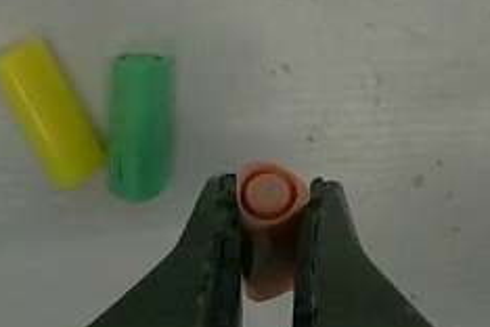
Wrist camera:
[request] How far is the green cap located at 143,76 from where the picture was taken?
[reply] Approx. 17.1 centimeters.
[request] Measure the yellow cap located at 36,89 for me, longest side.
[reply] Approx. 3.2 centimeters.
[request] How long is the green cap located at 143,76 please?
[reply] Approx. 3.1 centimeters.
